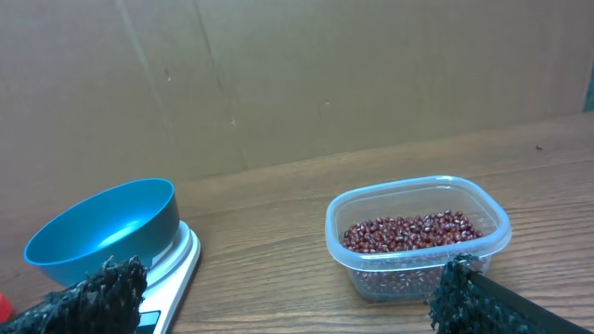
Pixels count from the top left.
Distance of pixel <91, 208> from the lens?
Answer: 41.7 cm.
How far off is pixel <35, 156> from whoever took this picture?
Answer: 67.7 cm.
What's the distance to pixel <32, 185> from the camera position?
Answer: 71.2 cm.
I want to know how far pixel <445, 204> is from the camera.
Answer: 33.3 cm.
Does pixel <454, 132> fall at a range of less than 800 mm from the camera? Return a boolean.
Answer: True
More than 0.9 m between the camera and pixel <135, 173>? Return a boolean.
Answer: False
